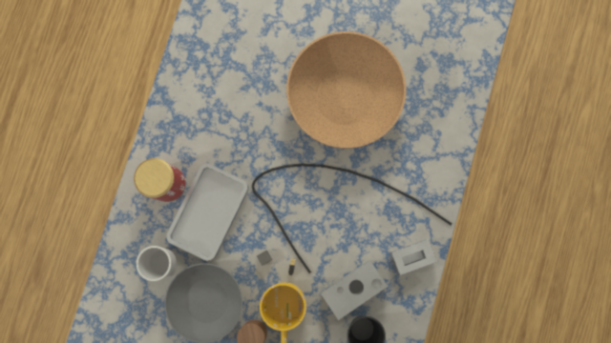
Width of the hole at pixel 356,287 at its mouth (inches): 1 in
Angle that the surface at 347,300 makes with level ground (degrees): 0 deg
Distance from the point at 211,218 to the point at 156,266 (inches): 6 in
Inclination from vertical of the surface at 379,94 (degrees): 59 deg
